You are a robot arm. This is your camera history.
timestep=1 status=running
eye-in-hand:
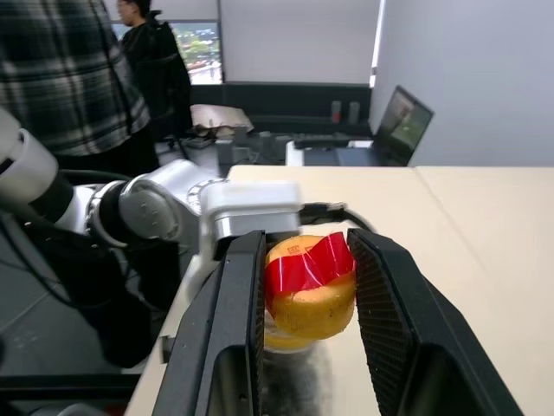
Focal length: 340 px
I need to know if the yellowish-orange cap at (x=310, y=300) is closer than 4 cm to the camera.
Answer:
No
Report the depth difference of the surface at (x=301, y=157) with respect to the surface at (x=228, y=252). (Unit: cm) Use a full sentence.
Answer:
The depth of the surface at (x=301, y=157) exceeds that of the surface at (x=228, y=252) by 93 cm.
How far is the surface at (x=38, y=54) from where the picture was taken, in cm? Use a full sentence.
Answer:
Along the camera's viewing axis, the surface at (x=38, y=54) is 65 cm out.
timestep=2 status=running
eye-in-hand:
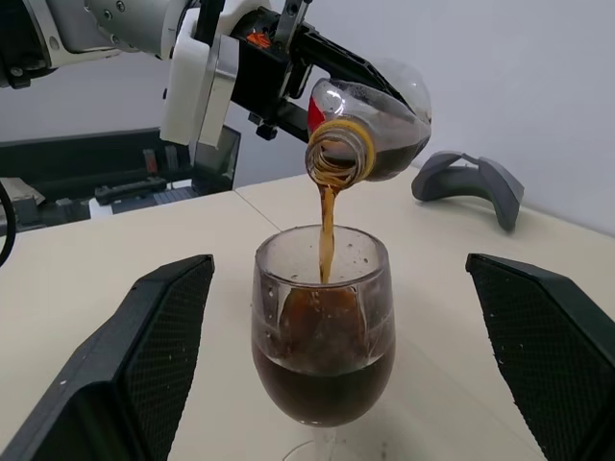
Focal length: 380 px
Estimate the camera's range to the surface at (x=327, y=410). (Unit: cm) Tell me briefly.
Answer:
The surface at (x=327, y=410) is at a depth of 17 cm.
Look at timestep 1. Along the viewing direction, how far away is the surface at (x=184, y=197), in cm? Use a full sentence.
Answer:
The camera sees the surface at (x=184, y=197) at a depth of 27 cm.
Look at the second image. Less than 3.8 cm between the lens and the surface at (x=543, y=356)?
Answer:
No
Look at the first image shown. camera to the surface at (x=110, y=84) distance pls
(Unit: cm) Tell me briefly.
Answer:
The depth at the surface at (x=110, y=84) is 80 cm.
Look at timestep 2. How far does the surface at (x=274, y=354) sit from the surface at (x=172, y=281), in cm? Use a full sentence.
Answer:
The actual distance between the surface at (x=172, y=281) and the surface at (x=274, y=354) is close to 10 cm.
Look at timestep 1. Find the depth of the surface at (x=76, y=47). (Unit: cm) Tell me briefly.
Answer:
The depth of the surface at (x=76, y=47) is 72 cm.
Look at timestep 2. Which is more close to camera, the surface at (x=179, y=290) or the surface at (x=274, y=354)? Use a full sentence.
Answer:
Between the surface at (x=179, y=290) and the surface at (x=274, y=354), the one more in the foreground is the surface at (x=179, y=290).
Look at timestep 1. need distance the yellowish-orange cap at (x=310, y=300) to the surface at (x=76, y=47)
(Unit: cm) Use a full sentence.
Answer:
The direct distance between the yellowish-orange cap at (x=310, y=300) and the surface at (x=76, y=47) works out to 83 cm.
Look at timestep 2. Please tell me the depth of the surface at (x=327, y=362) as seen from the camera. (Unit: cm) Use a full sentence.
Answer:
The surface at (x=327, y=362) appears at a camera distance of 16 cm.
